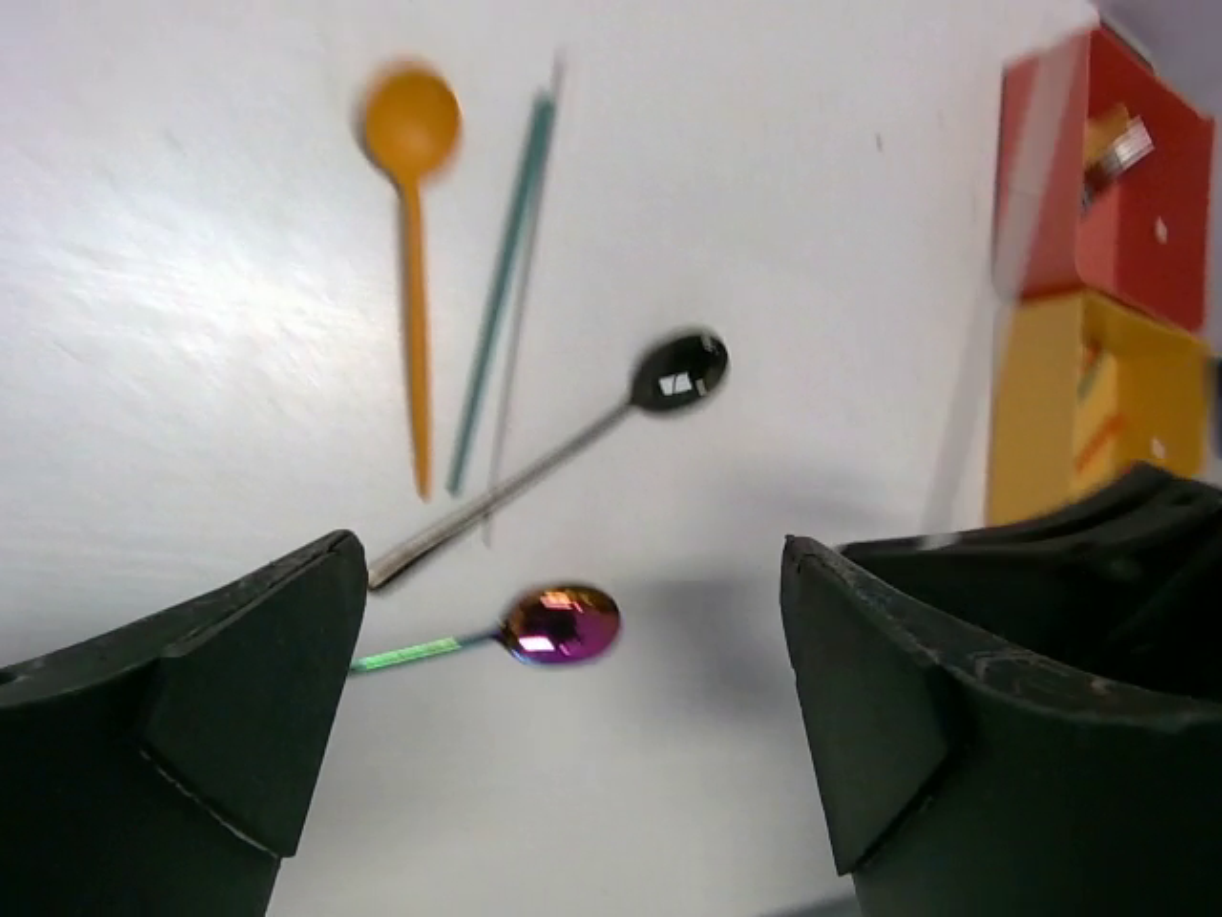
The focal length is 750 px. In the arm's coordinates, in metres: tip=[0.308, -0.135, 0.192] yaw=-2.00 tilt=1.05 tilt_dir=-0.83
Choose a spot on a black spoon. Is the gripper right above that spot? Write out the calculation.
Black spoon: pixel (573, 444)
Going straight down, the gripper lands at: (327, 520)
Offset right in the image ~ 0.114 m
Offset up in the image ~ 0.035 m
Image right, in the arm's axes = (cos(yaw), sin(yaw)) = (cos(-2.00), sin(-2.00)) = (-0.416, -0.909)
Image up, in the arm's axes = (-sin(yaw), cos(yaw)) = (0.909, -0.416)
Move = offset right * image right + offset up * image up = 0.114 * (-0.416, -0.909) + 0.035 * (0.909, -0.416) = (-0.016, -0.118) m
Goal = tip + move = (0.308, -0.135) + (-0.016, -0.118) = (0.292, -0.253) m
Length of the move = sqrt((-0.016)**2 + (-0.118)**2) = 0.119 m
Lined up (within 0.02 m)? 0.119 >= 0.02, so no
